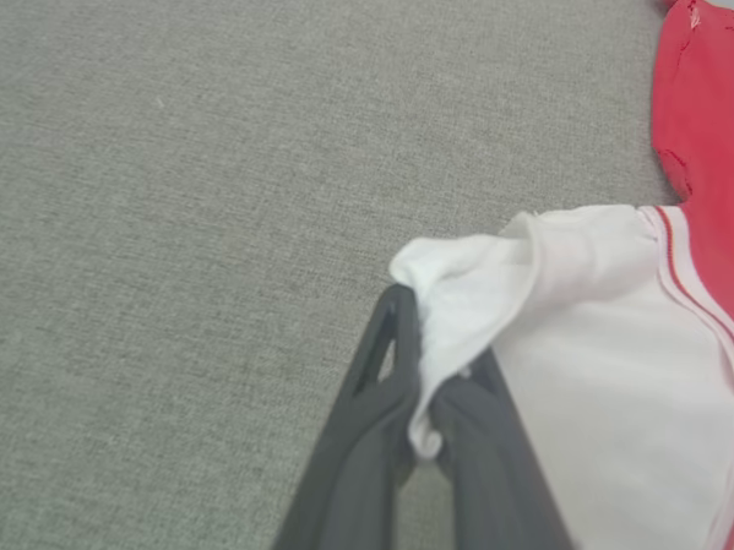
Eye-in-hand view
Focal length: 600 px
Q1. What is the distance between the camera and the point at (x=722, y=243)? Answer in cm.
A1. Somewhere near 21.8 cm.

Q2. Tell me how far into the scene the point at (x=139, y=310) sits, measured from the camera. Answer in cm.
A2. 20.0 cm, roughly.

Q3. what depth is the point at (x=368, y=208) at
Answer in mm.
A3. Depth: 224 mm.

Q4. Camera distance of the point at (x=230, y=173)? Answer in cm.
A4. I'd estimate 23.3 cm.

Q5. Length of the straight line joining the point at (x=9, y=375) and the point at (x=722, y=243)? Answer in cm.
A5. I'd say 24.8 cm.

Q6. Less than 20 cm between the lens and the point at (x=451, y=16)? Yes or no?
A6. No

